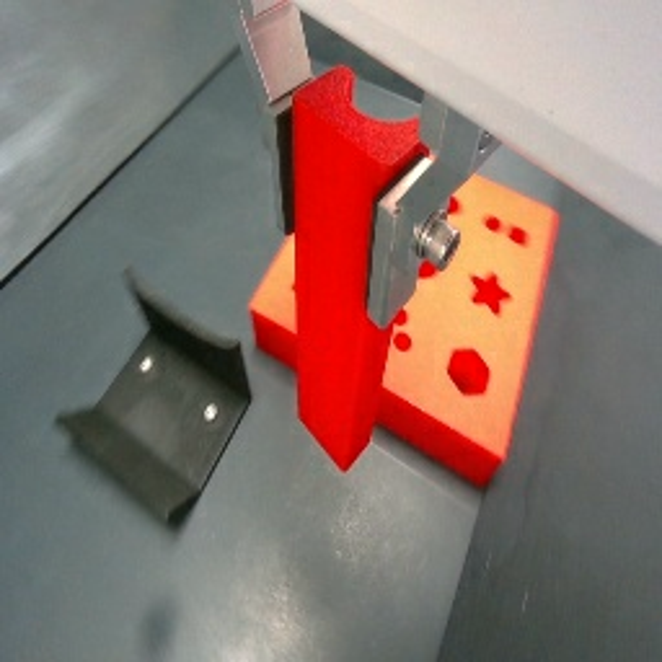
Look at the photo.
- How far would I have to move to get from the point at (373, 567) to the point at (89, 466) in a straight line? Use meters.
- 0.248 meters
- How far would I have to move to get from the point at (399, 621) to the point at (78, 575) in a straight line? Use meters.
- 0.246 meters
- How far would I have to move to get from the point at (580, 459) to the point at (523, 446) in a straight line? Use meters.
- 0.046 meters
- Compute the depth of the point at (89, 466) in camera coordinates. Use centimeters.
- 34.5 centimeters
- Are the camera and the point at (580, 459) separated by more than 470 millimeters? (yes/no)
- No
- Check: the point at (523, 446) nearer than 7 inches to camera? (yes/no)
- No
